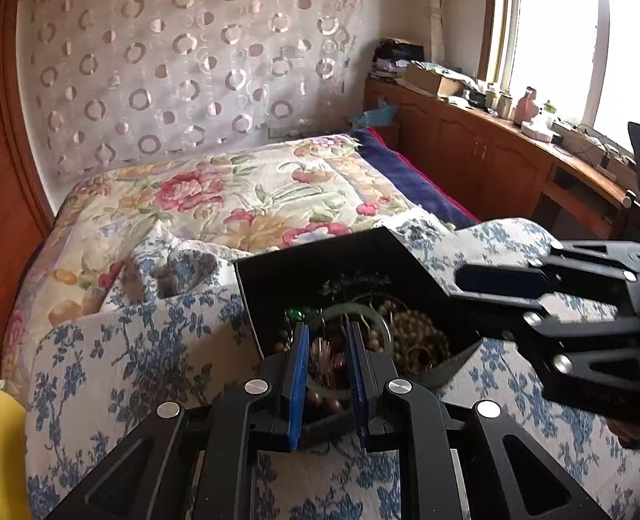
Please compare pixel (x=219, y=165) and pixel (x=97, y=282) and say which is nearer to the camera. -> pixel (x=97, y=282)
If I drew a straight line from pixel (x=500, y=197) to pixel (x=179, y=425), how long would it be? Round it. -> approximately 152cm
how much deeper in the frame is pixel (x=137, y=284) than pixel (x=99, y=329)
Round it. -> approximately 34cm
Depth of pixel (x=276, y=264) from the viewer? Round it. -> approximately 21cm
